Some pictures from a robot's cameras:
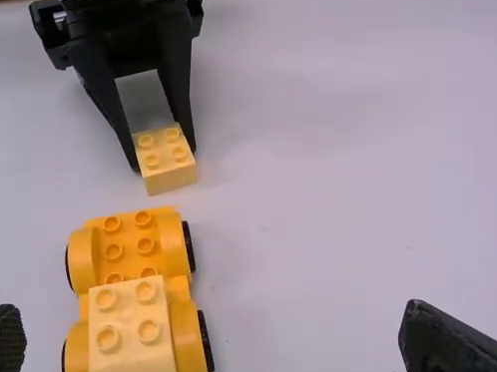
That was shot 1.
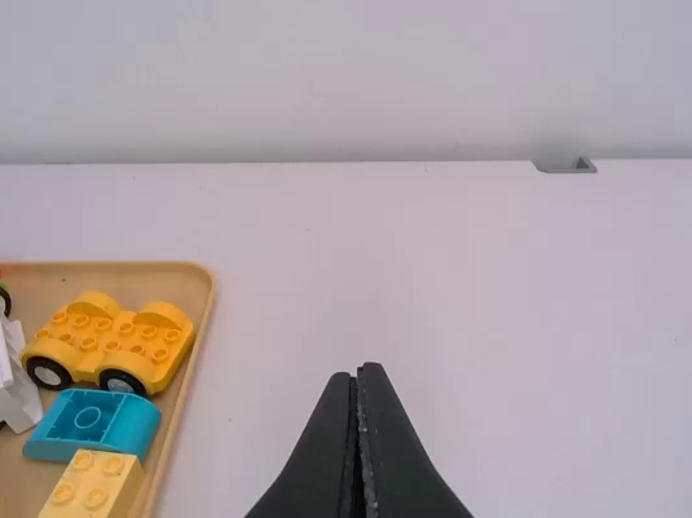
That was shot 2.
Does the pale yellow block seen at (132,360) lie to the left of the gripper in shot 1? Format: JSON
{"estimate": true}
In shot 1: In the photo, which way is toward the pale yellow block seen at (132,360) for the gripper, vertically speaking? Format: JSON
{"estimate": "down"}
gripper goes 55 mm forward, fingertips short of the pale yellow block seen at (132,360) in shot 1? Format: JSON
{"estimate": false}
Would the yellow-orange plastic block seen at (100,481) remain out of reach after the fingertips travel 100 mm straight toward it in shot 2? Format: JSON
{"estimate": true}
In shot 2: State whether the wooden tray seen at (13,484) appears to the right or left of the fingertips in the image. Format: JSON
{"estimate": "left"}
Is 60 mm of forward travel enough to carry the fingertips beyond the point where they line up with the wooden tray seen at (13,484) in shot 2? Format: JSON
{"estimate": false}
